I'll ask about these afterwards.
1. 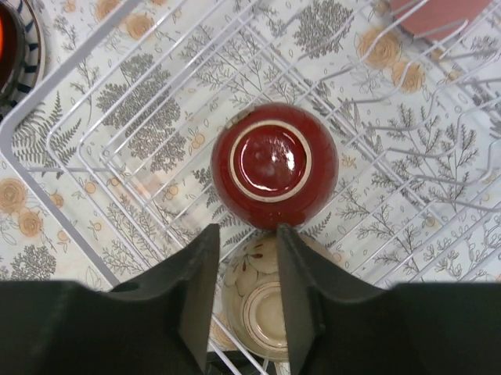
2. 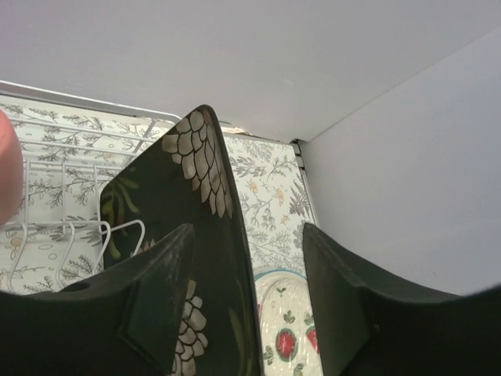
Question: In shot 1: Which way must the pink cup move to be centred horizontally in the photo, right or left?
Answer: left

